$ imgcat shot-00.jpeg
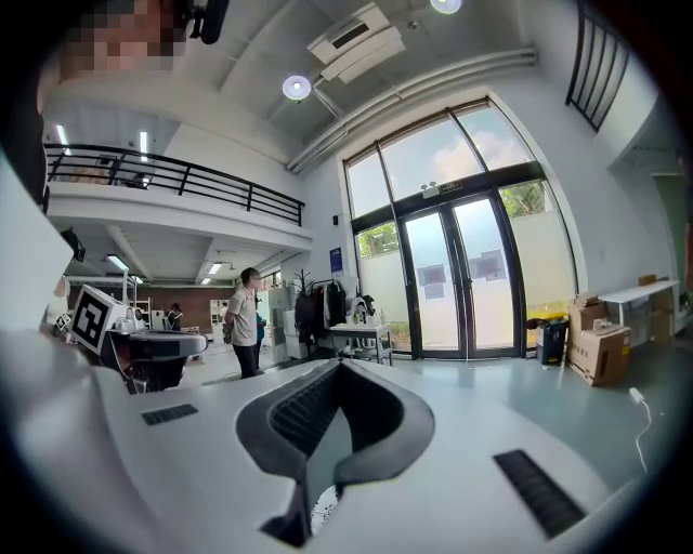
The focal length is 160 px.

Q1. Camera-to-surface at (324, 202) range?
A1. about 3.47 metres

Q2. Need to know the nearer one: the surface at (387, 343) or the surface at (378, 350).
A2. the surface at (378, 350)

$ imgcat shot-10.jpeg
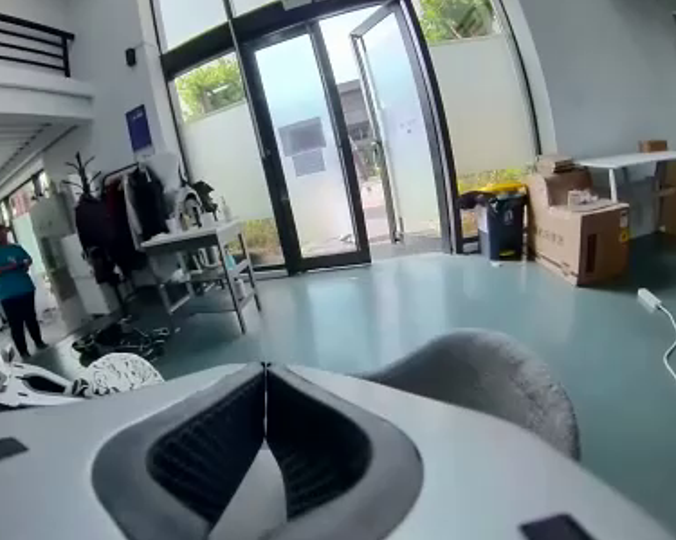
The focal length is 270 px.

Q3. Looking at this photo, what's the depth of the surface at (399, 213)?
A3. about 2.58 metres

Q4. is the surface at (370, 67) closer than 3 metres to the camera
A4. yes

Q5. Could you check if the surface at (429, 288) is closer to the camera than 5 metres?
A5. yes

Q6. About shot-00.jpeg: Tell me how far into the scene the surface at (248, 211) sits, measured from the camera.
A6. about 2.79 metres

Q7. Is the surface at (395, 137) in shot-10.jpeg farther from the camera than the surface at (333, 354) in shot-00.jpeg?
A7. no

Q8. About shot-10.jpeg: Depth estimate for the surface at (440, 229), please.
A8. about 2.59 metres

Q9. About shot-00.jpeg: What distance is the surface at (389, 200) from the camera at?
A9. about 2.78 metres

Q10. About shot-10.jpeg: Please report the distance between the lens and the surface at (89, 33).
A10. about 1.62 metres

